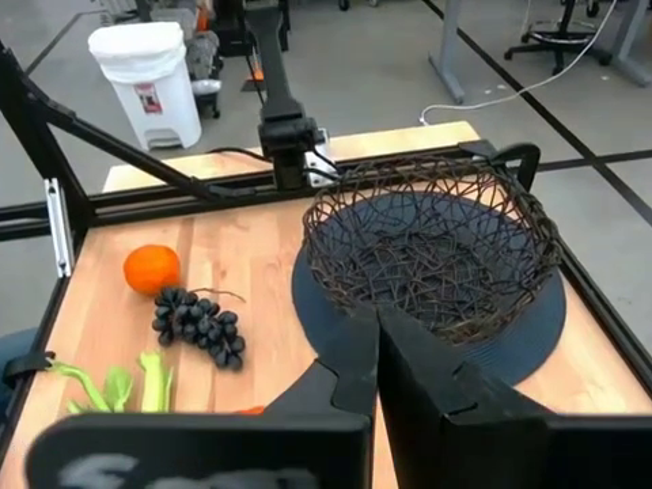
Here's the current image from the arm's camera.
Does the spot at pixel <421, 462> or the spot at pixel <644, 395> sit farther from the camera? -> the spot at pixel <644, 395>
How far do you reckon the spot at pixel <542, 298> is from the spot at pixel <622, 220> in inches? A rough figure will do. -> 62 inches
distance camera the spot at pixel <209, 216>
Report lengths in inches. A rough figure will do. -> I'd estimate 29 inches.
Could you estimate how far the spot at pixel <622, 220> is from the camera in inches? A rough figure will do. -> Roughly 72 inches from the viewpoint.
